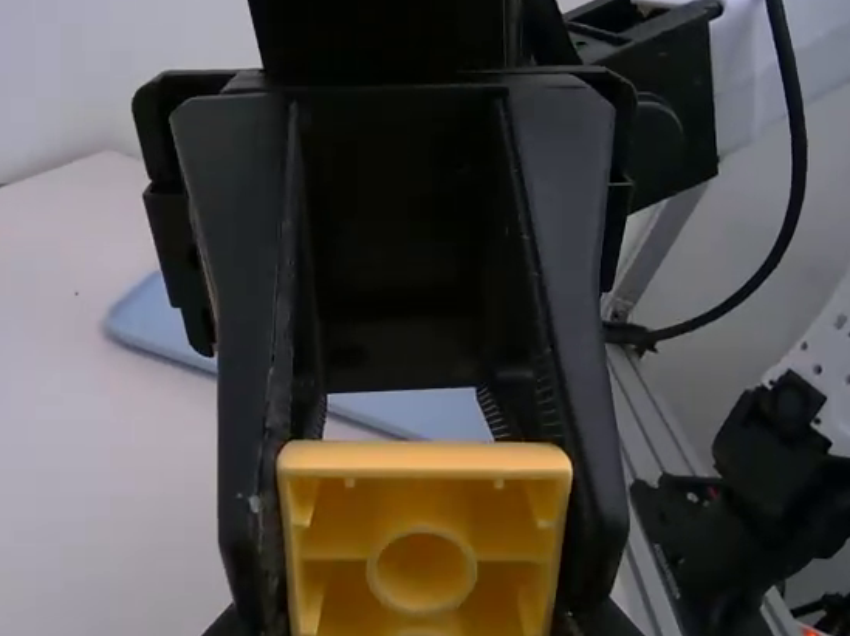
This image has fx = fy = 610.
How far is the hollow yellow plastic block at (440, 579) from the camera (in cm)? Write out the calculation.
Actual span ≈ 3.0 cm
Edges: (288, 579), (558, 579)
Apparent span = 558 − 288 = 270 px
Depth = focal length × actual span / apparent span = 610 × 3.0 / 270 = 6.8 cm
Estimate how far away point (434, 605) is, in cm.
7.0
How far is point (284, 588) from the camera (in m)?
0.074
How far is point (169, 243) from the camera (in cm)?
12.6
